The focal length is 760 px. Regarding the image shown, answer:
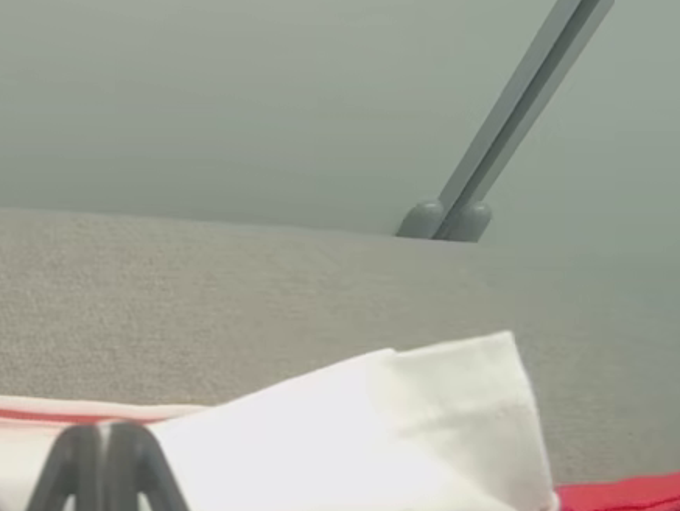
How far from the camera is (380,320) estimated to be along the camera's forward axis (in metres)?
0.404

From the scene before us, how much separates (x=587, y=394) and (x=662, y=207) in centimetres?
73.0

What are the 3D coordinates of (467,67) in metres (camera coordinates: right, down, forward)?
(0.113, -0.173, 0.826)

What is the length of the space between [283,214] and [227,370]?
51.9 cm

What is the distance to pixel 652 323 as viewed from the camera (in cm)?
53.5

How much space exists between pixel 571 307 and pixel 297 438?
0.396 meters

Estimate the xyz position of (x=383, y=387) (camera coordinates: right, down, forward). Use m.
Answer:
(0.008, 0.025, 0.151)

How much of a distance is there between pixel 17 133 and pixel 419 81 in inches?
15.09

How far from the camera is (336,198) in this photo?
85.2 centimetres

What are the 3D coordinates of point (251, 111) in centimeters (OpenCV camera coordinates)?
(-8.2, -13.1, 73.9)

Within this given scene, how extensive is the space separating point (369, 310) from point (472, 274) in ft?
0.352

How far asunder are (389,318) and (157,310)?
126 mm

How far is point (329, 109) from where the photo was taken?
78.1cm

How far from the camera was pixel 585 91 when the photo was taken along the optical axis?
91.5cm

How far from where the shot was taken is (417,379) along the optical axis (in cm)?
15.5

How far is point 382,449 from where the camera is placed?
0.147m

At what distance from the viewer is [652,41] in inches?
35.87

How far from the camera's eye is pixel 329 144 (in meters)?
0.803
